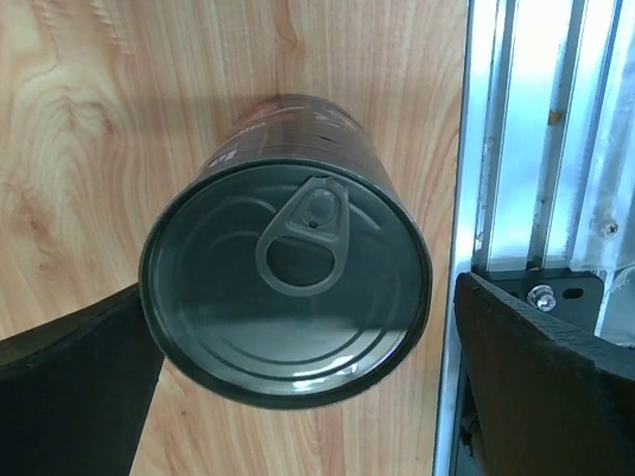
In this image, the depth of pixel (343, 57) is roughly 0.194 m.
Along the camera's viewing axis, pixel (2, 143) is 0.208 m out.
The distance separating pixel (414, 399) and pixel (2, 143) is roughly 0.251 m.
